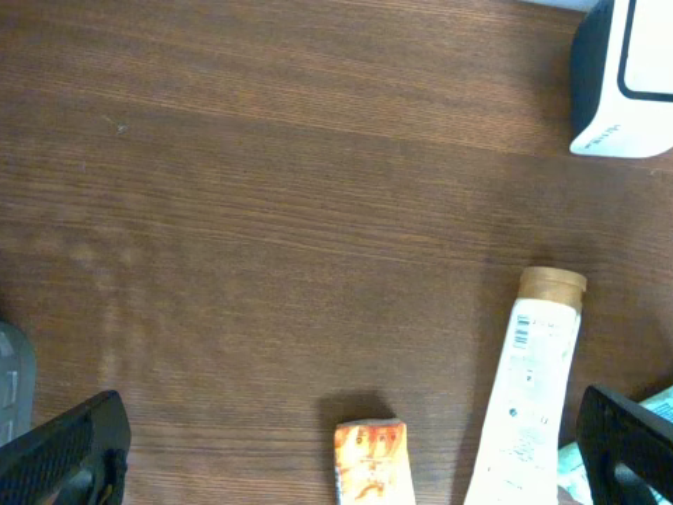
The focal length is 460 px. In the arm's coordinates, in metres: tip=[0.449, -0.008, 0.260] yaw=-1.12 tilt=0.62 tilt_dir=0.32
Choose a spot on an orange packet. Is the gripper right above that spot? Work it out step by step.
Orange packet: pixel (375, 483)
Going straight down, the gripper lands at: (320, 350)
Gap right in the picture ≈ 0.040 m
Gap up in the picture ≈ -0.092 m
Picture right, in the arm's axes = (cos(yaw), sin(yaw)) = (cos(-1.12), sin(-1.12)) = (0.436, -0.900)
Picture up, in the arm's axes = (-sin(yaw), cos(yaw)) = (0.900, 0.436)
Move = gap right × picture right + gap up × picture up = 0.040 × (0.436, -0.900) + (-0.092) × (0.900, 0.436) = (-0.065, -0.076) m
New position = tip + move = (0.449, -0.008) + (-0.065, -0.076) = (0.384, -0.084) m
Length of the move = √((-0.065)² + (-0.076)²) = 0.100 m
Lined up (within 0.02 m)? 0.100 ≥ 0.02, so no
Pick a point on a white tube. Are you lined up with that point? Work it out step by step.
White tube: pixel (515, 470)
Going straight down, the gripper lands at: (320, 350)
Gap right in the picture ≈ 0.148 m
Gap up in the picture ≈ -0.087 m
Picture right, in the arm's axes = (cos(yaw), sin(yaw)) = (cos(-1.12), sin(-1.12)) = (0.436, -0.900)
Picture up, in the arm's axes = (-sin(yaw), cos(yaw)) = (0.900, 0.436)
Move = gap right × picture right + gap up × picture up = 0.148 × (0.436, -0.900) + (-0.087) × (0.900, 0.436) = (-0.014, -0.171) m
New position = tip + move = (0.449, -0.008) + (-0.014, -0.171) = (0.435, -0.179) m
Length of the move = √((-0.014)² + (-0.171)²) = 0.172 m
Lined up (within 0.02 m)? 0.172 ≥ 0.02, so no
